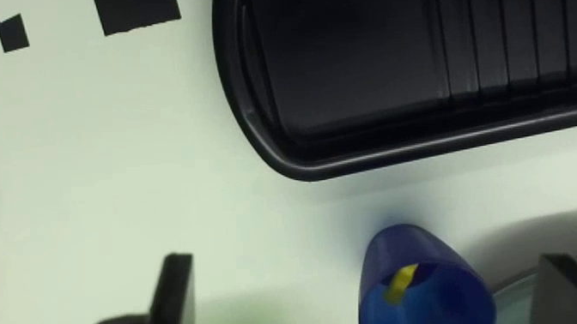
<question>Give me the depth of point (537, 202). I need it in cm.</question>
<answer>42.7 cm</answer>
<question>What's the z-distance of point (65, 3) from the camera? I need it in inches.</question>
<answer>15.2 in</answer>
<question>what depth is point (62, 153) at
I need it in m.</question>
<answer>0.415 m</answer>
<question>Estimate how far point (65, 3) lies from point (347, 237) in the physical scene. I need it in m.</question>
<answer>0.238 m</answer>
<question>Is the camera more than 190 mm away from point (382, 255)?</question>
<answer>yes</answer>
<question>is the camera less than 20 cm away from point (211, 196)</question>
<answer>no</answer>
